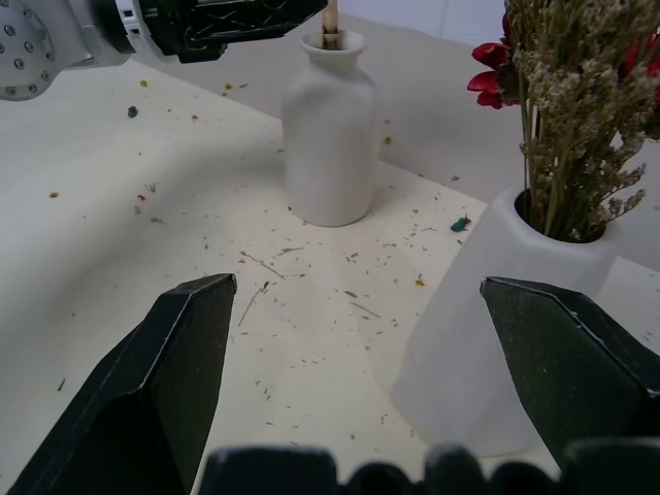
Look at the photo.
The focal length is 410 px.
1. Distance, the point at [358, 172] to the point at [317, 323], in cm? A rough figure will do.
Estimated: 12 cm.
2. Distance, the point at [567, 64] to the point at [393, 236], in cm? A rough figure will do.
Estimated: 24 cm.
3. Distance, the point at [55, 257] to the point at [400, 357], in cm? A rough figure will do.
Estimated: 27 cm.
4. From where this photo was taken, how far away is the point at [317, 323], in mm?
Around 278 mm.
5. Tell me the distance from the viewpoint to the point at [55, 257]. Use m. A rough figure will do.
That's 0.31 m.
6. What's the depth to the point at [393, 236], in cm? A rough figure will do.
Around 34 cm.
